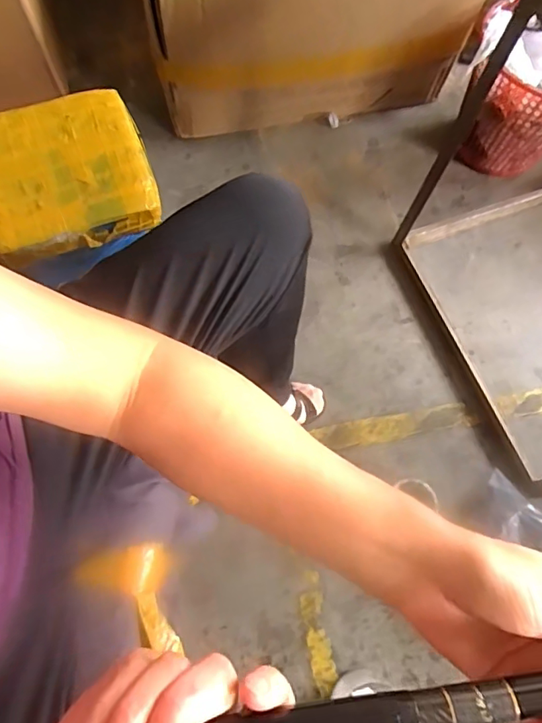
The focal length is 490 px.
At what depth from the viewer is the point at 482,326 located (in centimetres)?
97.9

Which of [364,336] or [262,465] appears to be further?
[364,336]

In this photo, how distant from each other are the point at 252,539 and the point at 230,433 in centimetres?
54.4

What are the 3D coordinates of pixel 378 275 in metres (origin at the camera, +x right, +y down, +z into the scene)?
(0.215, -0.175, 1.007)

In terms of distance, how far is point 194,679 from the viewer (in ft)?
0.749

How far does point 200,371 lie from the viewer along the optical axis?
0.319m

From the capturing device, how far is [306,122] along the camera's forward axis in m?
1.076

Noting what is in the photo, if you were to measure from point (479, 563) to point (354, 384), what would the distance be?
2.155ft

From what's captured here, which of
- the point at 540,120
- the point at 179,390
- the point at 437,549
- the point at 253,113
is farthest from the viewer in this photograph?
the point at 253,113

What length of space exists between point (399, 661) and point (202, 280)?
68.4 cm

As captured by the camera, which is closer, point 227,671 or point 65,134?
point 227,671

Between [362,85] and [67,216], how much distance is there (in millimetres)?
689

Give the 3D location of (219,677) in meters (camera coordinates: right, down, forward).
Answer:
(-0.024, 0.143, 0.234)

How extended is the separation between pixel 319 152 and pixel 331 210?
0.139 metres

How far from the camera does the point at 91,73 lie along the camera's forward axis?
102.3 cm

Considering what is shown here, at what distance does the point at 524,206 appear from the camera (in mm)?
1056

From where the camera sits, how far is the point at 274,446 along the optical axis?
0.300m

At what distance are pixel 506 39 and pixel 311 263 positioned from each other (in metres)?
0.481

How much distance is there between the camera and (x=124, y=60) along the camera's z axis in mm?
1004

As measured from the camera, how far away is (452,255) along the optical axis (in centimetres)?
102.0

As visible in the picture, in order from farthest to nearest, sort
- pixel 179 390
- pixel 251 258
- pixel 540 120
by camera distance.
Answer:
1. pixel 540 120
2. pixel 251 258
3. pixel 179 390

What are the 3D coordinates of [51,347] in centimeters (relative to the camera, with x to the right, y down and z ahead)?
(-12.1, -0.8, 26.6)

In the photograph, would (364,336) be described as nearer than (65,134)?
No
